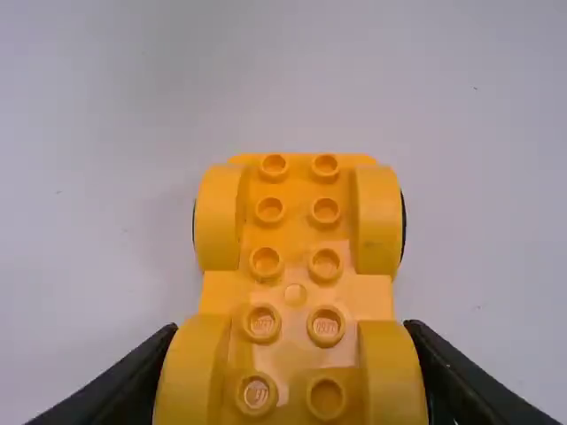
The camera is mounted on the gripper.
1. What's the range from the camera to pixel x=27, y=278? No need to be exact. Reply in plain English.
120 mm from the camera.
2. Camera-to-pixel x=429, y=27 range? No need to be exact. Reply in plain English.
The camera is 179 mm from pixel x=429, y=27.
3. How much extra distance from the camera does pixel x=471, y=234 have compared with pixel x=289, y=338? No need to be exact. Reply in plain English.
Around 35 mm deeper.
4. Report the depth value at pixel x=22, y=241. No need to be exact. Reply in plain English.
It's about 128 mm away.
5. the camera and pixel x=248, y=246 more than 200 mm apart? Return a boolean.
false
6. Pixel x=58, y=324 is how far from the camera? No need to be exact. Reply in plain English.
It's 112 mm away.
